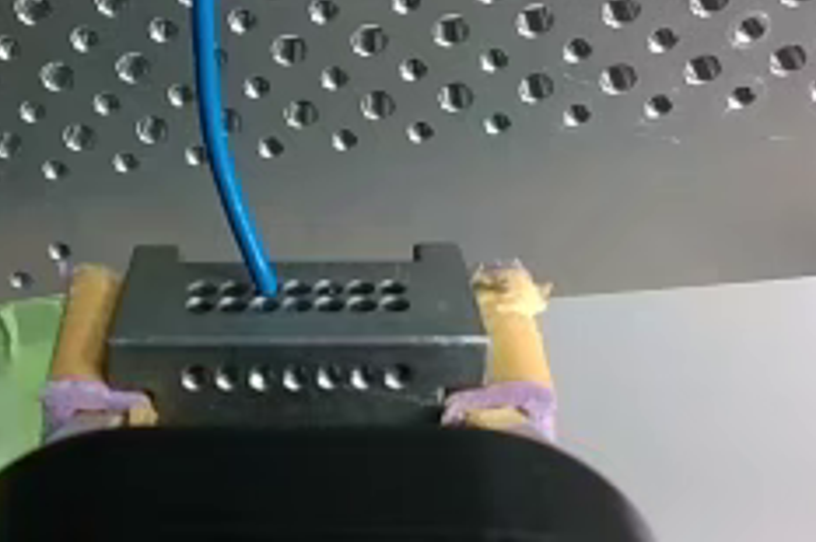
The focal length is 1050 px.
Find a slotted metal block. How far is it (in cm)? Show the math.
Location: (348, 351)
Edges: (110, 338), (484, 334)
Size in the image = sqrt((484 - 110)^2 + (338 - 334)^2) = 374 px
Actual size: about 3.7 cm
Distance = focal length * actual size / size in the image = 1050 * 3.7 / 374 = 10.4 cm
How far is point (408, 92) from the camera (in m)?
0.27
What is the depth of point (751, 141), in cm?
27.5
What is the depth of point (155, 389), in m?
0.10
